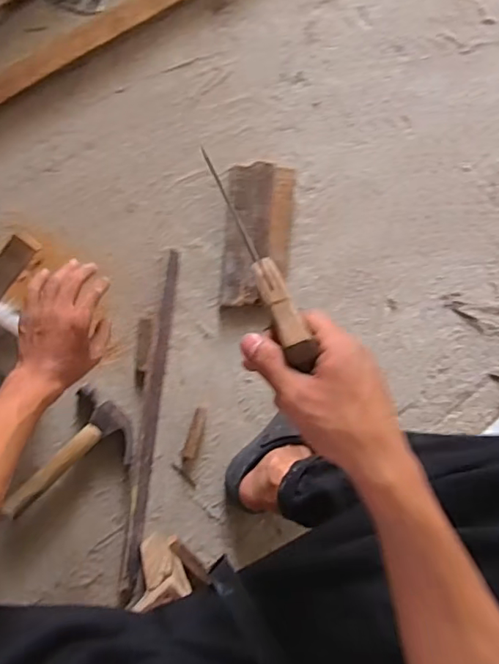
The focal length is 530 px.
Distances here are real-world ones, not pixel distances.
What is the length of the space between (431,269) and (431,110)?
0.247 metres

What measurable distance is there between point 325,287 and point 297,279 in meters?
0.047

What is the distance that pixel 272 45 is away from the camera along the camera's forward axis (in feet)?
2.853

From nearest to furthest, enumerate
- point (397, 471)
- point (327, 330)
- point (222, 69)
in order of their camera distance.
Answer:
point (397, 471) < point (327, 330) < point (222, 69)

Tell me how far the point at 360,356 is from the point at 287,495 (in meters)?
0.339

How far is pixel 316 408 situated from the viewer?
33.8 centimetres

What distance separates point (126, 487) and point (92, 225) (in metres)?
0.389

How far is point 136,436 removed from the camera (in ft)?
2.422

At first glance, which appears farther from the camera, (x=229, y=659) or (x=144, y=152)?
(x=144, y=152)

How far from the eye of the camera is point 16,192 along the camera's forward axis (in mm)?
756

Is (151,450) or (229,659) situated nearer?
(229,659)

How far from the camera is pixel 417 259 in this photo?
898 mm

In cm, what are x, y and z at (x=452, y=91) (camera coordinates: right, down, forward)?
(31.0, -36.5, 92.9)

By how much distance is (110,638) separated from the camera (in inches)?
15.58

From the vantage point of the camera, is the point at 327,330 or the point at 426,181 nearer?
the point at 327,330

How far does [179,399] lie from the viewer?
776 millimetres

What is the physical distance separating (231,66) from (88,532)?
0.721 metres

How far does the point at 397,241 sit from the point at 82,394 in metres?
0.548

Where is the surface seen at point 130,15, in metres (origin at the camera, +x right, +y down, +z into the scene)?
(-0.174, -0.439, 0.808)

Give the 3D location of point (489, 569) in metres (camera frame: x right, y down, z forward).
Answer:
(0.168, 0.170, 0.370)

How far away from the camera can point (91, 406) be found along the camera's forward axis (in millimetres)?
728

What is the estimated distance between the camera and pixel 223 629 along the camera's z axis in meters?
0.432

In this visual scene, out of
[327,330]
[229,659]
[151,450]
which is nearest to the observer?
[327,330]
